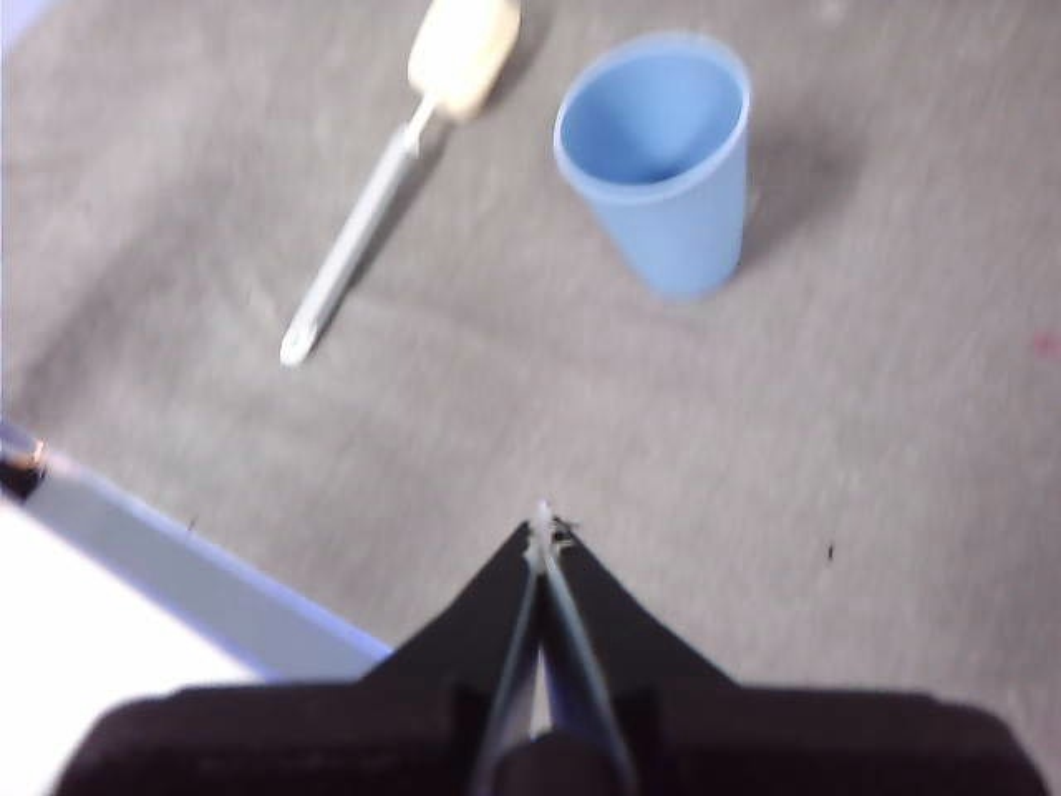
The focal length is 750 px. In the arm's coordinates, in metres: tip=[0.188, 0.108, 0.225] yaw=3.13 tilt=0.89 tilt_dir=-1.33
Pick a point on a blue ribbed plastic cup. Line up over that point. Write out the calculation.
Blue ribbed plastic cup: pixel (650, 136)
Spot straight below the gripper: (686, 686)
Offset right in the image ≈ 0.009 m, after correcting for the viewing angle (in raw pixels, the point is left of the landing spot)
Offset up in the image ≈ 0.246 m
Image right, in the arm's axes = (cos(yaw), sin(yaw)) = (cos(3.13), sin(3.13)) = (-1.000, 0.012)
Image up, in the arm's axes = (-sin(yaw), cos(yaw)) = (-0.012, -1.000)
Move = offset right · image right + offset up · image up = 0.009 · (-1.000, 0.012) + 0.246 · (-0.012, -1.000) = (-0.012, -0.246) m
Target = tip + move = (0.188, 0.108) + (-0.012, -0.246) = (0.176, -0.138) m
Distance to move = √((-0.012)² + (-0.246)²) = 0.246 m
Lined up to begin with (within 0.02 m)? 0.246 ≥ 0.02, so no
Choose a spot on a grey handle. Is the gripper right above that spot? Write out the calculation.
Grey handle: pixel (340, 264)
Spot straight below the gripper: (686, 686)
Offset right in the image ≈ -0.199 m
Offset up in the image ≈ 0.255 m
Image right, in the arm's axes = (cos(yaw), sin(yaw)) = (cos(3.13), sin(3.13)) = (-1.000, 0.012)
Image up, in the arm's axes = (-sin(yaw), cos(yaw)) = (-0.012, -1.000)
Move = offset right · image right + offset up · image up = -0.199 · (-1.000, 0.012) + 0.255 · (-0.012, -1.000) = (0.196, -0.257) m
Target = tip + move = (0.188, 0.108) + (0.196, -0.257) = (0.384, -0.149) m
Distance to move = √(0.196² + (-0.257)²) = 0.323 m
Lined up (within 0.02 m)? 0.323 ≥ 0.02, so no
